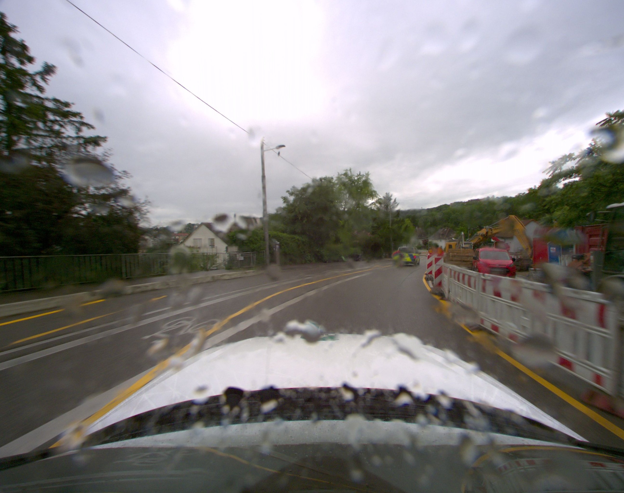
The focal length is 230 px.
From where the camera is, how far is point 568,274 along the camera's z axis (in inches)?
247

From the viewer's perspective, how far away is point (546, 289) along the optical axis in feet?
10.1

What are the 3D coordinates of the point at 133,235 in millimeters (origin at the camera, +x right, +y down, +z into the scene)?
(-7251, -365, 9247)

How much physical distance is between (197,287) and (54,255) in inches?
179

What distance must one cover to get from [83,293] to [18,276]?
2464 mm

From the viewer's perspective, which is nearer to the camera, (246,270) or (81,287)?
(81,287)

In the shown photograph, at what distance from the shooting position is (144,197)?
32.1 ft

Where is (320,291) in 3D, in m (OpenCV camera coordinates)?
(0.14, 1.55, 7.89)

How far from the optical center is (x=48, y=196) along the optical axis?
734 centimetres

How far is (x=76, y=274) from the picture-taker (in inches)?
327

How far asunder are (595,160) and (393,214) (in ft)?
150

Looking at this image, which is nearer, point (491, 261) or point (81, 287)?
point (81, 287)

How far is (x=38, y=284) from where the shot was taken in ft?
25.1

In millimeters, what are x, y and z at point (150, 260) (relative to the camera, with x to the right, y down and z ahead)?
(-7162, 646, 10054)

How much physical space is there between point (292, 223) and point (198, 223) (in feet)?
68.8

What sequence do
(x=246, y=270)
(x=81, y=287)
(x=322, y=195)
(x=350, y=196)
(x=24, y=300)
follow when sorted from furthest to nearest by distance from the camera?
(x=350, y=196)
(x=322, y=195)
(x=246, y=270)
(x=81, y=287)
(x=24, y=300)

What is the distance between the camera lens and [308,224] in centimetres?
2214

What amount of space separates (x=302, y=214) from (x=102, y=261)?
15.2 meters

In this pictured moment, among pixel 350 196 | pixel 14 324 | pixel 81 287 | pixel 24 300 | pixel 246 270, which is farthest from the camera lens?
pixel 350 196

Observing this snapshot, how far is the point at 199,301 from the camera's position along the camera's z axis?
6087mm

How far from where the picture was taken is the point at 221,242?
35.8 meters

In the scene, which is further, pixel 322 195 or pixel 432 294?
pixel 322 195

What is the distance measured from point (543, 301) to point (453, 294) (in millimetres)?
3168
